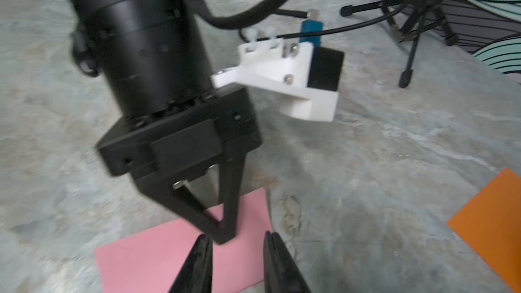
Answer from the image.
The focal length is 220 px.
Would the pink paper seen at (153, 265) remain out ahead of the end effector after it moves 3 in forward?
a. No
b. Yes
a. No
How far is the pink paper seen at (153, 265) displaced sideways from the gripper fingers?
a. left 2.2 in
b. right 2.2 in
a. left 2.2 in
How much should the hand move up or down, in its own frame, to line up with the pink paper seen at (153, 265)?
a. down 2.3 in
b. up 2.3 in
a. down 2.3 in
